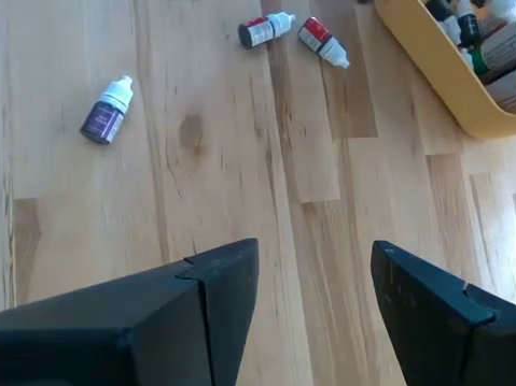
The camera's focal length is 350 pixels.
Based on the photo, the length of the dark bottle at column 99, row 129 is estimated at 2.0 in.
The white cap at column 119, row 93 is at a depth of 8.9 in.
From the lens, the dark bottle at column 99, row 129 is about 8.6 in away.
